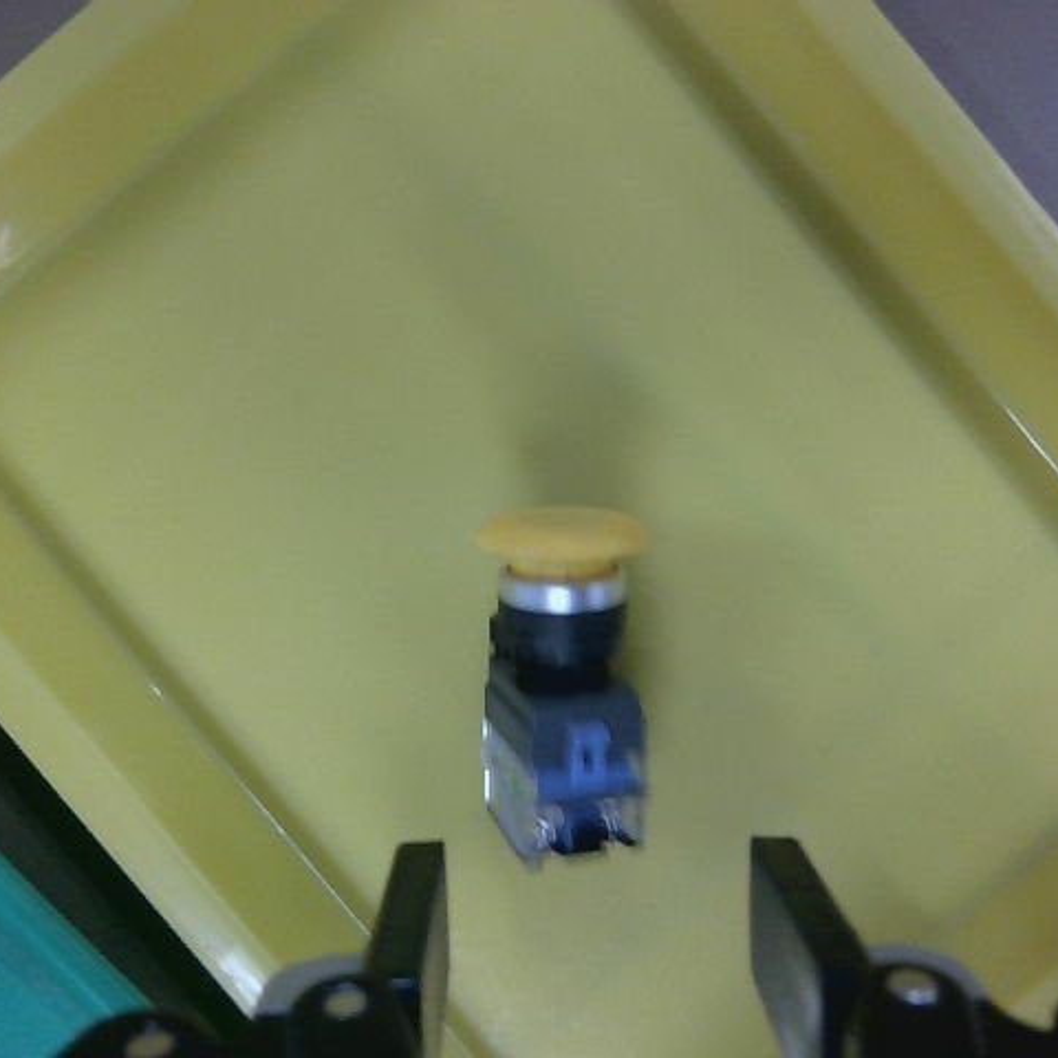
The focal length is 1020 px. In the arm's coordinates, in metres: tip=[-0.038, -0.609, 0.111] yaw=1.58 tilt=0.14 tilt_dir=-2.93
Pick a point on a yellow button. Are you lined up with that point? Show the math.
Yellow button: pixel (560, 686)
Going straight down, the gripper lands at: (584, 810)
Gap right in the picture: about -0.005 m
Gap up in the picture: about 0.026 m
Picture right, in the arm's axes = (cos(yaw), sin(yaw)) = (cos(1.58), sin(1.58)) = (-0.009, 1.000)
Picture up, in the arm's axes = (-sin(yaw), cos(yaw)) = (-1.000, -0.009)
Move = gap right * picture right + gap up * picture up = -0.005 * (-0.009, 1.000) + 0.026 * (-1.000, -0.009) = (-0.026, -0.005) m
New position = tip + move = (-0.038, -0.609) + (-0.026, -0.005) = (-0.064, -0.614) m
Length of the move = sqrt((-0.026)^2 + (-0.005)^2) = 0.026 m
Lined up (within 0.02 m)? 0.026 >= 0.02, so no
